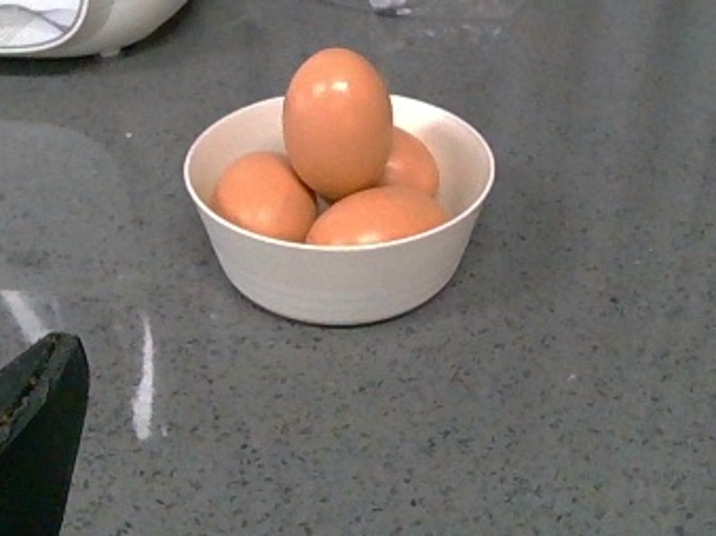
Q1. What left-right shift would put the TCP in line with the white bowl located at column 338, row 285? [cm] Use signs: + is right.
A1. -1

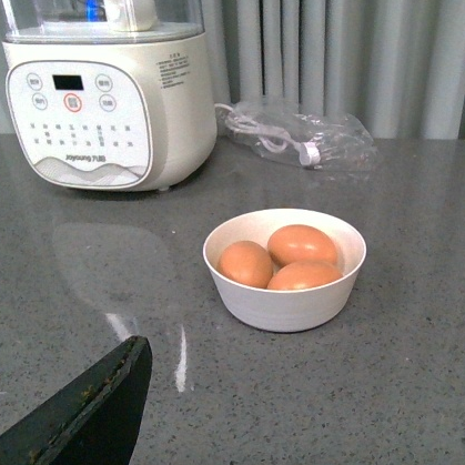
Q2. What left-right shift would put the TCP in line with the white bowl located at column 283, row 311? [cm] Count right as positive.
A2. -1

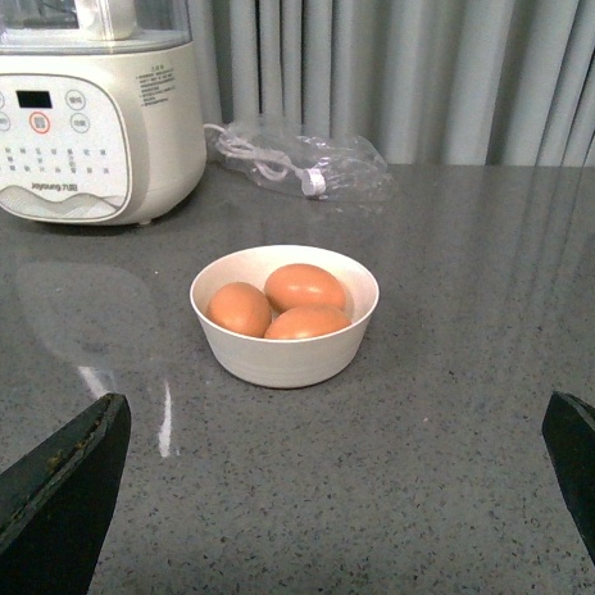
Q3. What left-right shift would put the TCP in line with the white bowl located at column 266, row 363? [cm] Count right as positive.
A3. -2

